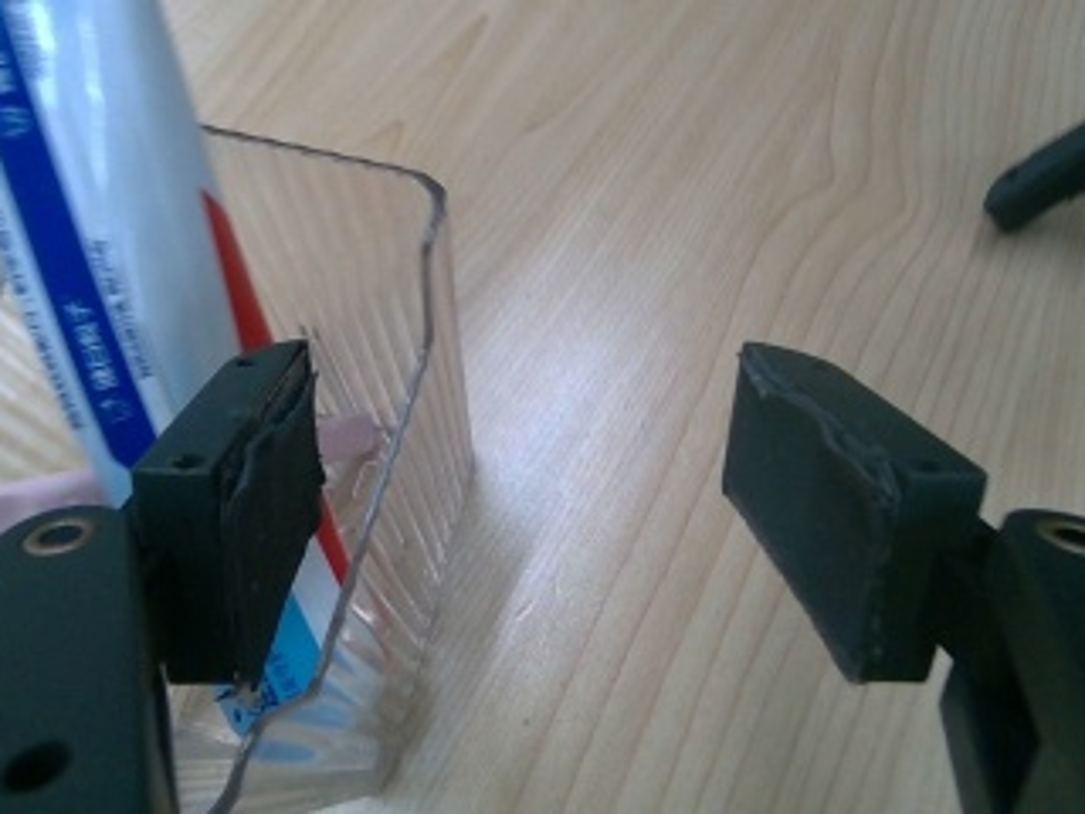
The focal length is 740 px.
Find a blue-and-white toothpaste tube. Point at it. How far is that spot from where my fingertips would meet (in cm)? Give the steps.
Where the fingertips would meet: pixel (544, 420), depth ≈ 11.2 cm
Blue-and-white toothpaste tube: pixel (52, 76), depth ≈ 11.3 cm
Ahead = object depth − fingertip depth = 11.3 − 11.2 = 0.1 cm
Right of the fingertips ≈ -7.6 cm
Down from the fingertips ≈ -5.3 cm
Total distance = √(ahead² + right² + down²) = √(0.1² + (-7.6)² + (-5.3)²) = 9.3 cm
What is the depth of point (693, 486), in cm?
21.0
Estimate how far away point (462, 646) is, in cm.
19.7
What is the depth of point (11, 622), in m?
0.062
